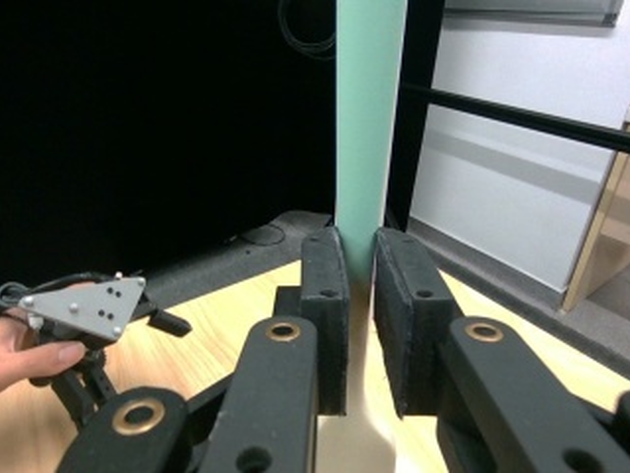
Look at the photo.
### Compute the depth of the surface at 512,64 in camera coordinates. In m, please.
1.390

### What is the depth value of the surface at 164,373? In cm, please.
48.4

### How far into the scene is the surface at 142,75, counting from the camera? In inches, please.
47.3

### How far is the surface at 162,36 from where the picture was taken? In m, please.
1.186

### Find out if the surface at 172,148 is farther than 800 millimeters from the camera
Yes.

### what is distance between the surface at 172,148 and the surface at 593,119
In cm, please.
128.1

